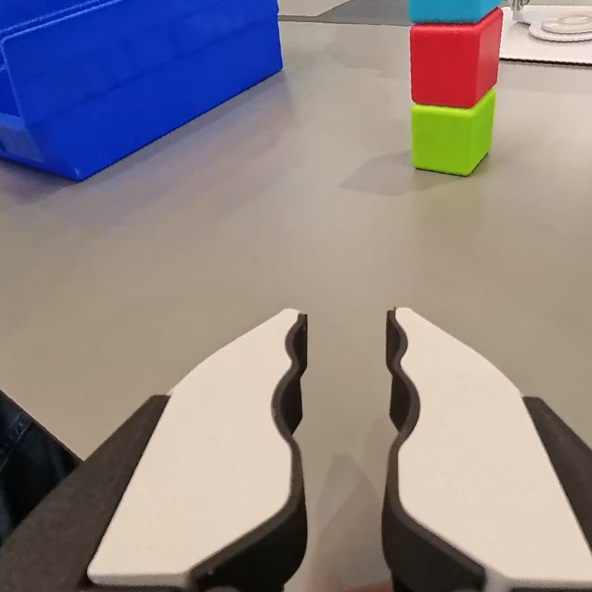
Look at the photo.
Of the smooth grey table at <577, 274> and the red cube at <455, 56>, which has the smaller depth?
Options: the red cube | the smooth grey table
the smooth grey table

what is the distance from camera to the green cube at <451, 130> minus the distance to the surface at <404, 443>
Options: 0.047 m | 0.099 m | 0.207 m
0.207 m

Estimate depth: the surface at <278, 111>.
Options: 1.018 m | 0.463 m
0.463 m

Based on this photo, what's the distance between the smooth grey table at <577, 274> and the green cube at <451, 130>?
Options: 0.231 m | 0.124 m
0.124 m

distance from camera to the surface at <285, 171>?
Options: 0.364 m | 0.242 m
0.364 m

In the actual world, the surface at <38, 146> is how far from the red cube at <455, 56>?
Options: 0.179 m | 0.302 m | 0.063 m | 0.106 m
0.302 m

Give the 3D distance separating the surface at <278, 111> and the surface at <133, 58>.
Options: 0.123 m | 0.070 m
0.123 m

